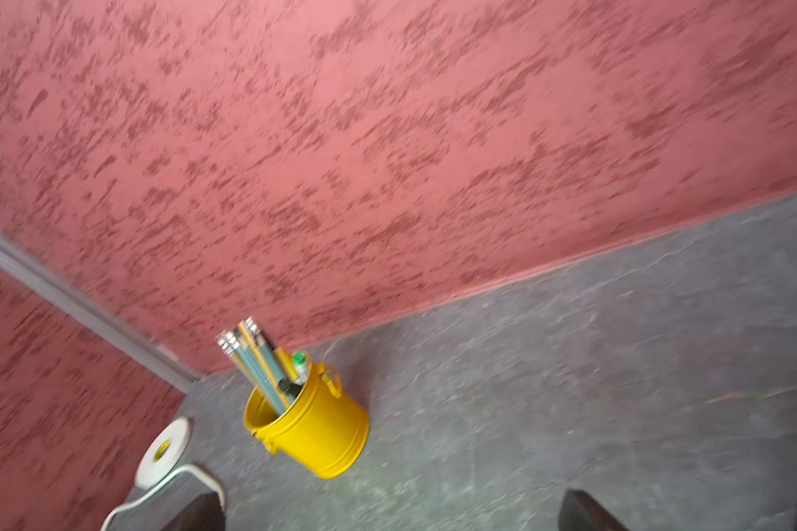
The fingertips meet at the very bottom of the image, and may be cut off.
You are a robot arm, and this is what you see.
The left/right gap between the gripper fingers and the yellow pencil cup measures 3.1 in to the left.
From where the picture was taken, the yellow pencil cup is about 16.2 in away.
